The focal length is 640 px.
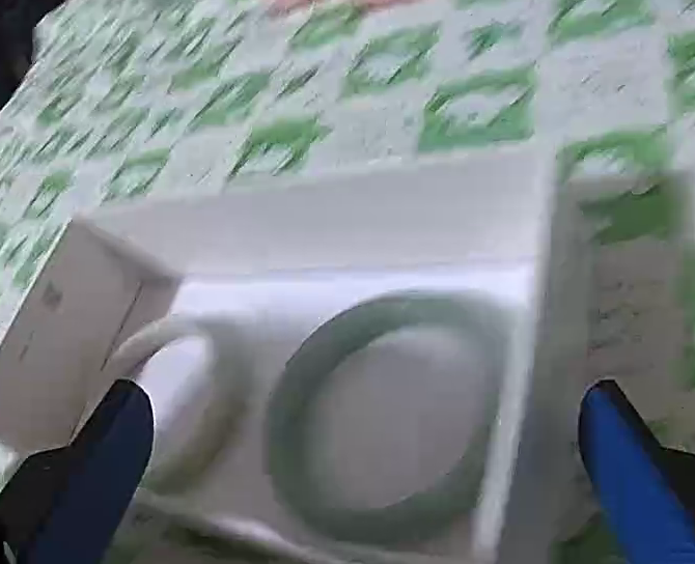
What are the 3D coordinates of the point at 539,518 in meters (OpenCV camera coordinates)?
(0.037, 0.047, 0.115)

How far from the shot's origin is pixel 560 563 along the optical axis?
12.5 cm

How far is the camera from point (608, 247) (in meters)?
0.166

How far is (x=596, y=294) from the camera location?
15.9 cm

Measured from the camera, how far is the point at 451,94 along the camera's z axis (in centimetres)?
23.9

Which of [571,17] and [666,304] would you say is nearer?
[666,304]

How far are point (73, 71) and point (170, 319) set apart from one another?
414 millimetres

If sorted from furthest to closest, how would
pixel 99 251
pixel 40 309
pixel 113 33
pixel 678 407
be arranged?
pixel 113 33, pixel 99 251, pixel 40 309, pixel 678 407

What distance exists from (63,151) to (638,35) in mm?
367

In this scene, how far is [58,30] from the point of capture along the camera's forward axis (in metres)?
0.631

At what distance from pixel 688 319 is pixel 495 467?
0.074 m

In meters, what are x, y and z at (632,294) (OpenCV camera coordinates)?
(0.074, 0.004, 0.154)

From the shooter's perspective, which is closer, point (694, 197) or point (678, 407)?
point (678, 407)

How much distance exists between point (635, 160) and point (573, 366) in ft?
0.252

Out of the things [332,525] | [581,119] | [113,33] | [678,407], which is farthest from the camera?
[113,33]

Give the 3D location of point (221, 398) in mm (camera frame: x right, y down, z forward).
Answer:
(-40, 37, 197)

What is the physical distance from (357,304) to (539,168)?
6.8 cm

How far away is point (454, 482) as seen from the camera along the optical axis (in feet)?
0.478

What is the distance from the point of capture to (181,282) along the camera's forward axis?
0.814 feet

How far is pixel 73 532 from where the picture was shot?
0.273 ft

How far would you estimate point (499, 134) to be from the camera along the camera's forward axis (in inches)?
8.37

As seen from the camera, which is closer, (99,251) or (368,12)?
(99,251)

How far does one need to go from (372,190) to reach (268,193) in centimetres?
3.3
